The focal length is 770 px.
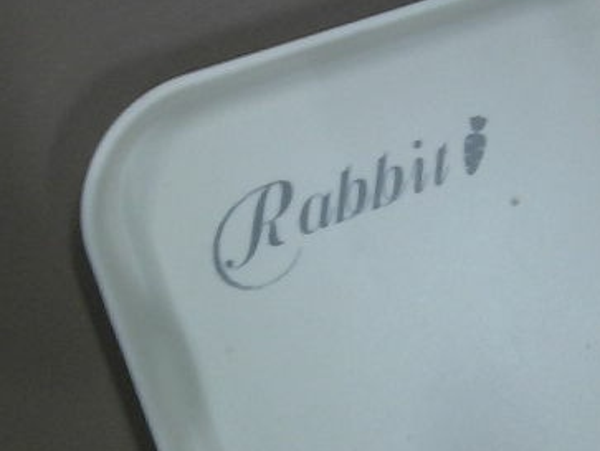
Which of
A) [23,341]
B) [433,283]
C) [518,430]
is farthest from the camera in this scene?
[518,430]

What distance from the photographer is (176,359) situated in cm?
21.8

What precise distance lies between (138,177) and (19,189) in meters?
0.030

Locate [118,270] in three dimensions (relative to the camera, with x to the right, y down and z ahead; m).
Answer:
(-0.048, 0.012, 0.205)

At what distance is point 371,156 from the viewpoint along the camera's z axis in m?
0.222

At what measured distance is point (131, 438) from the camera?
0.221 metres

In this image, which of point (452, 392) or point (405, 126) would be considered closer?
point (405, 126)

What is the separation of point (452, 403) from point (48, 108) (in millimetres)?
151

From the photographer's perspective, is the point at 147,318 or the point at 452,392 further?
the point at 452,392

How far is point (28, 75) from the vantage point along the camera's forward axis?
19.3cm

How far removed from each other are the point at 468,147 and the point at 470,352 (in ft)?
0.215

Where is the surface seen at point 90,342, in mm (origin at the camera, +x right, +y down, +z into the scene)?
(-57, 32, 212)

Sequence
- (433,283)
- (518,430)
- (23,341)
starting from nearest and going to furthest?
(23,341) < (433,283) < (518,430)

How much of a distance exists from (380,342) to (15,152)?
118 mm

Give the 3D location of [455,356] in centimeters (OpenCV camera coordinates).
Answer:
(4.9, 4.1, 24.4)

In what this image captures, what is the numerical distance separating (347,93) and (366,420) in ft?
0.330

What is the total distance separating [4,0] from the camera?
0.188 metres

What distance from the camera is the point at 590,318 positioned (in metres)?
0.255

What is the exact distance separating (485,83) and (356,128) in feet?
0.139

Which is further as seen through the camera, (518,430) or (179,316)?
(518,430)

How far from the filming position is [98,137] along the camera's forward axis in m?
0.201

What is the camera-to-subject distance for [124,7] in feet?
0.643

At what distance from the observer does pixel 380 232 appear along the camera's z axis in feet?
0.748
